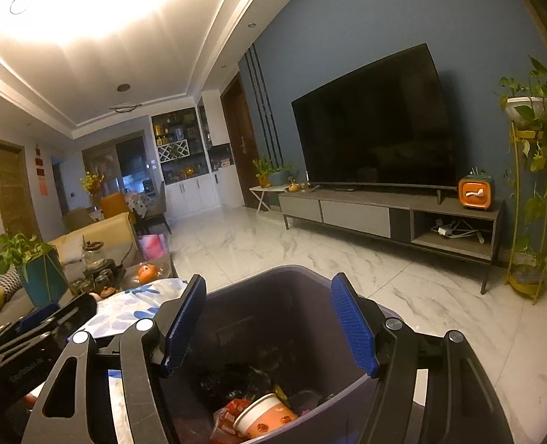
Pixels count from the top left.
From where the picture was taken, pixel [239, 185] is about 4.63 meters away.
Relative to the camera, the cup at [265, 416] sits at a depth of 0.19 meters.
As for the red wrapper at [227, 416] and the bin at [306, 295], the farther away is the bin.
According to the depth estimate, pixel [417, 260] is 1.22 meters from the camera.
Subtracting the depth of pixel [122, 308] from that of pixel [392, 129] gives 0.90 meters.
